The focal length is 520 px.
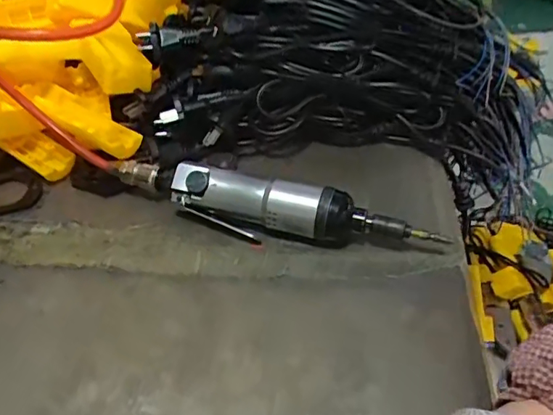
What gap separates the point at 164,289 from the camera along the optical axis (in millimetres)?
373

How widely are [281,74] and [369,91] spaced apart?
81 millimetres

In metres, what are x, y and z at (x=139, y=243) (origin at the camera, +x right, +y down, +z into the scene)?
(-0.106, 0.028, 0.403)

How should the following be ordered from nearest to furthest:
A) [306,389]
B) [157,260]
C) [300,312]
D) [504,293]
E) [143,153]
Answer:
[306,389] < [300,312] < [157,260] < [143,153] < [504,293]

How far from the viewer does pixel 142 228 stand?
0.415 metres

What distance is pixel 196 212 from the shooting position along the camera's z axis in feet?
1.355

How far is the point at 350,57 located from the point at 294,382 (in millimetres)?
302

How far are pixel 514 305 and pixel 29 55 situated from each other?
929 millimetres

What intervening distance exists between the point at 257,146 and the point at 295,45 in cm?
9.8

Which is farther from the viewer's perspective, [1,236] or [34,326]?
[1,236]

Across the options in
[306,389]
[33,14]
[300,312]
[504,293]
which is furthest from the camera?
[504,293]

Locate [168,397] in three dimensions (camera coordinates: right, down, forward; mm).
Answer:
(-66, 116, 317)

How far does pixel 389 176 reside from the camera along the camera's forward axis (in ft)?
1.658

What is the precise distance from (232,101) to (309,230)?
140mm

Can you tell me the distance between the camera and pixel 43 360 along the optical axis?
33.2 cm

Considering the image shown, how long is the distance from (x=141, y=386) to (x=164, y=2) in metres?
0.364

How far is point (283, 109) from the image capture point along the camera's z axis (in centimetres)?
49.0

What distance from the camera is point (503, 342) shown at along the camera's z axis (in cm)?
93.6

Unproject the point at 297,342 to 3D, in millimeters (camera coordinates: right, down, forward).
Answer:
(13, 87, 338)

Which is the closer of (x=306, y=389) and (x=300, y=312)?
(x=306, y=389)

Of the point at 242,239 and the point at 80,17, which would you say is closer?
the point at 242,239

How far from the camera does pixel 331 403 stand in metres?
0.312

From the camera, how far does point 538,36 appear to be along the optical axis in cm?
217.9
